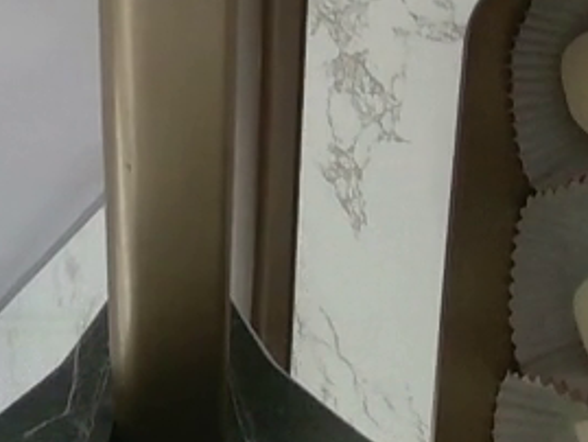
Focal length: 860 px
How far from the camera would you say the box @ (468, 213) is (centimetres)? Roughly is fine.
29 cm
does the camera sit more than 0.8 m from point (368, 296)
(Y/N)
N
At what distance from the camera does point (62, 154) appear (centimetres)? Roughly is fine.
66 cm
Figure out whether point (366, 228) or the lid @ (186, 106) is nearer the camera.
the lid @ (186, 106)
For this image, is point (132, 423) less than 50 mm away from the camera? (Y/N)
N
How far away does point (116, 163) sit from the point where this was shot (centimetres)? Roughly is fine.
8 cm
